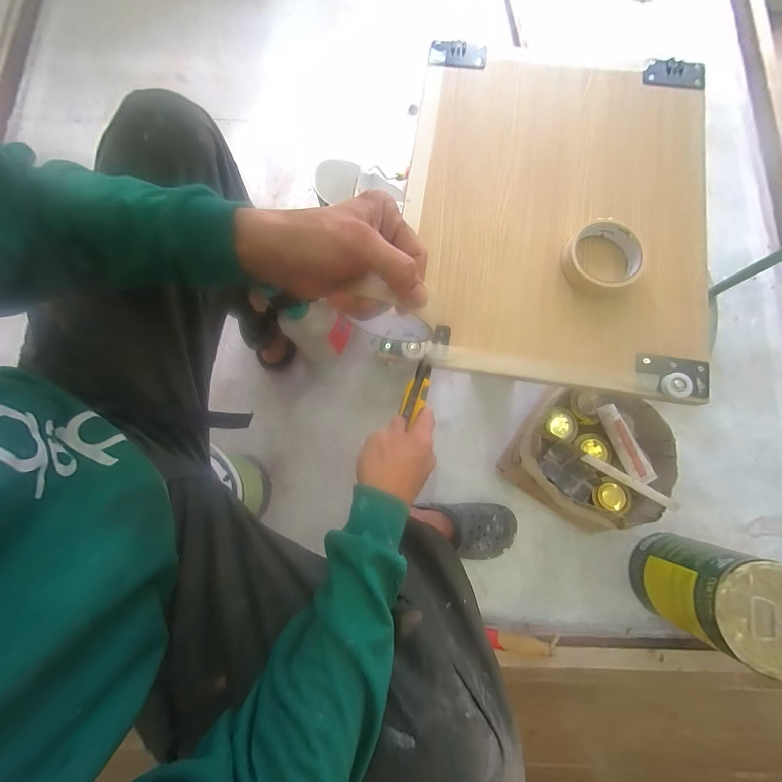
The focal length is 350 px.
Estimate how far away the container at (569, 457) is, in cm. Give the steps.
Edges: (496, 466), (678, 467)
Actual span ≈ 36.7 cm
Apparent span = sqrt((678 - 496)^2 + (467 - 466)^2) = 182 px
Depth = focal length * actual span / apparent span = 350 * 36.7 / 182 = 70.6 cm
